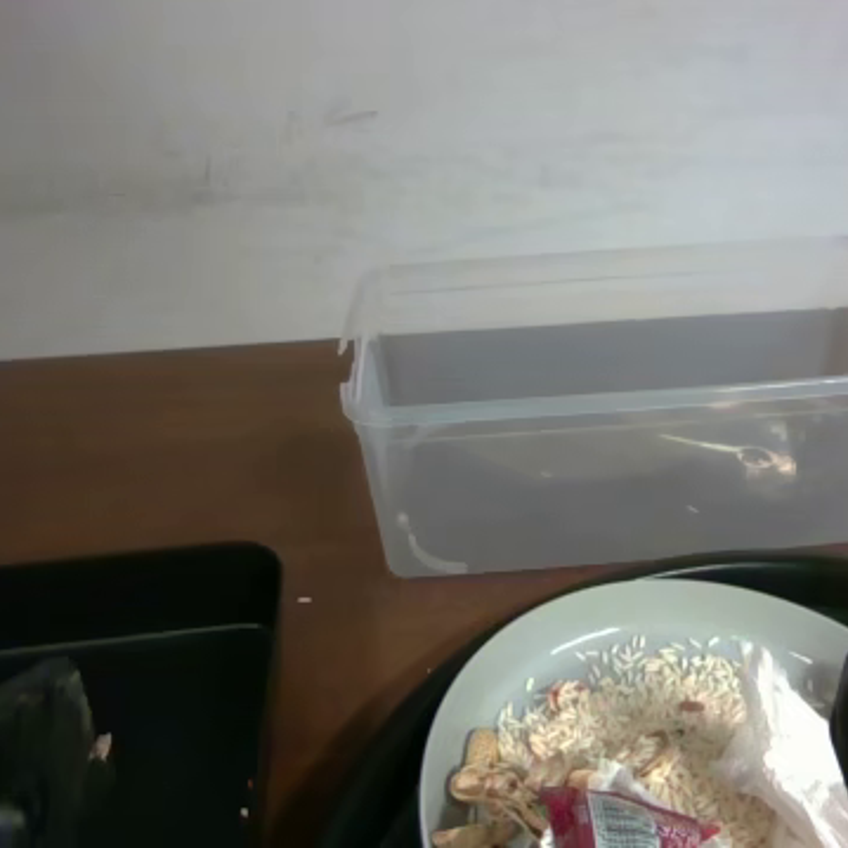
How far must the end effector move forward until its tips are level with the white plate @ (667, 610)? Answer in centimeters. 17.7 cm
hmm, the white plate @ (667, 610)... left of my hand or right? Right
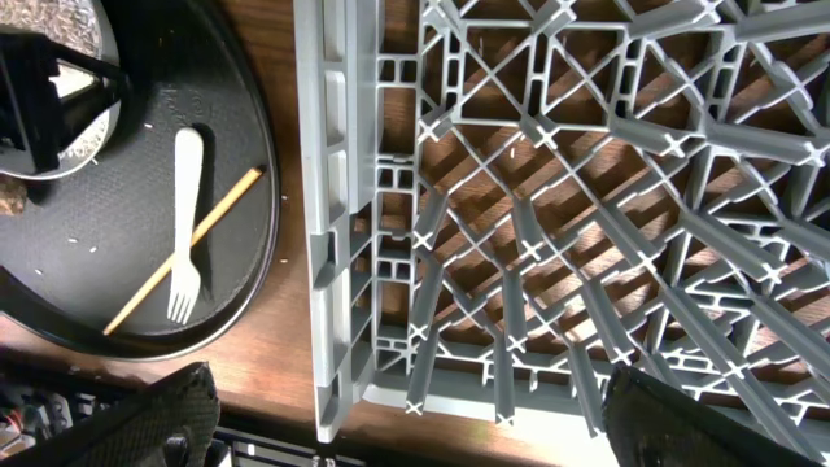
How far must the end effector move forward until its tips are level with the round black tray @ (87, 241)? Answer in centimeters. 25.6 cm
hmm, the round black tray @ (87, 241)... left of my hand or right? Left
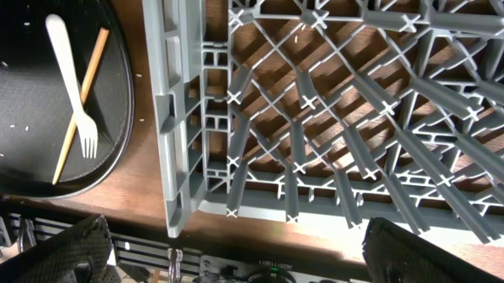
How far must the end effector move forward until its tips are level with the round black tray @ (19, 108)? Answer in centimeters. 24.9 cm
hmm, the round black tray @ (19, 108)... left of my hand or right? Left
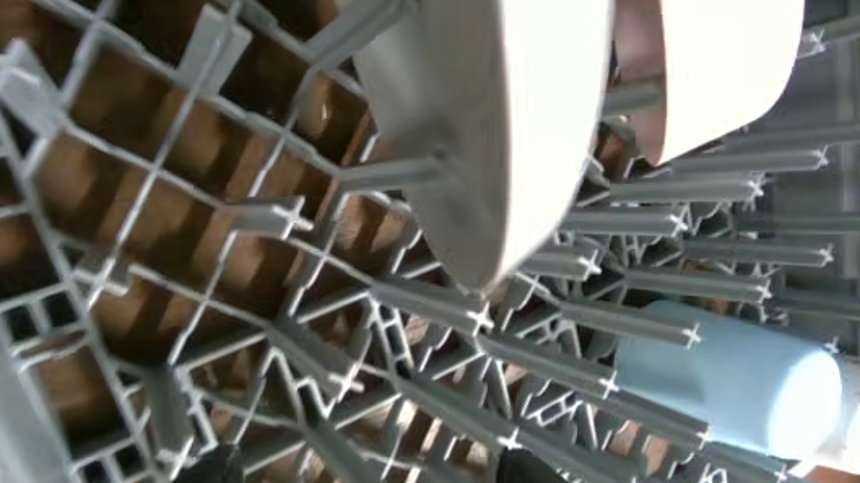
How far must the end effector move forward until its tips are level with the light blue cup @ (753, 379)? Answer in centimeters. 14.1 cm
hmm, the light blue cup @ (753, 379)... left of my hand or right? Right
